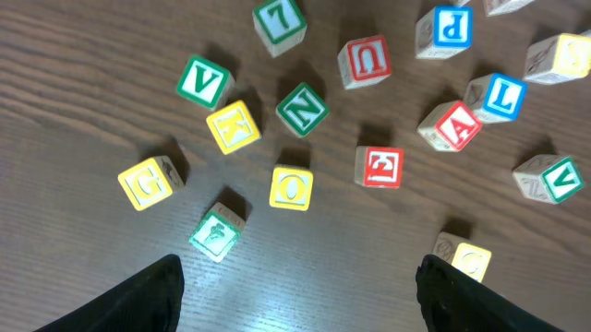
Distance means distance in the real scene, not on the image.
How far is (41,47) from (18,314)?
0.713ft

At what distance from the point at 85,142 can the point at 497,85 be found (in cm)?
32.9

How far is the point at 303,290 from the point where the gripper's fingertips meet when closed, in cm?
18.4

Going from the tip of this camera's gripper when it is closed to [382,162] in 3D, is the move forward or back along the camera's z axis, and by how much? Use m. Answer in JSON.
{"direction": "forward", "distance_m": 0.133}

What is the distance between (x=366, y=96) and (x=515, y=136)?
0.467 ft

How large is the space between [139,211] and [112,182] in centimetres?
3.3

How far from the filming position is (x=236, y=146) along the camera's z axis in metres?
0.219

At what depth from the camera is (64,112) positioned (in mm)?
237

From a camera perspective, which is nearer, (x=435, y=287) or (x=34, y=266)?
(x=435, y=287)

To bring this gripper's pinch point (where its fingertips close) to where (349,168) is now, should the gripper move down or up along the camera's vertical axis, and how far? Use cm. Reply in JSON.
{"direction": "up", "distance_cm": 3.2}

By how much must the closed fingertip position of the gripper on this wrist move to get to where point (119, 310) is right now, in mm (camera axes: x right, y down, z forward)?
(-37, -3, -32)

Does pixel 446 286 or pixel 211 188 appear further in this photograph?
pixel 211 188

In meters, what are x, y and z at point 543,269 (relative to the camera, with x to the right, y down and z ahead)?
(0.231, 0.097, 0.279)

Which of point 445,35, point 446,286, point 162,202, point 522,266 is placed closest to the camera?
point 446,286

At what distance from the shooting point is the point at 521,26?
0.260 m

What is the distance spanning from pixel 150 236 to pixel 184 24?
0.576ft

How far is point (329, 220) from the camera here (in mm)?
260

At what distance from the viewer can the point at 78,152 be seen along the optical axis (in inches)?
9.44

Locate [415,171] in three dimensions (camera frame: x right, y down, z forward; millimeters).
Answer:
(103, 5, 262)

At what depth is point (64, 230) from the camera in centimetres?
24.4

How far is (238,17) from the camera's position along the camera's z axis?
0.242 meters

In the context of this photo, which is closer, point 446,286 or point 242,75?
point 446,286

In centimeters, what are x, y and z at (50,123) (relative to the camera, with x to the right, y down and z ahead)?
(-19.7, -3.5, 23.7)

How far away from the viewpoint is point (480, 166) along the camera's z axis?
0.266 meters

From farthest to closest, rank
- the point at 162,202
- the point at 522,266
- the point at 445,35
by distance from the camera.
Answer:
1. the point at 522,266
2. the point at 162,202
3. the point at 445,35

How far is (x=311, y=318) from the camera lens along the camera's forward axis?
26.5 centimetres

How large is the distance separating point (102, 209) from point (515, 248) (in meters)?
0.366
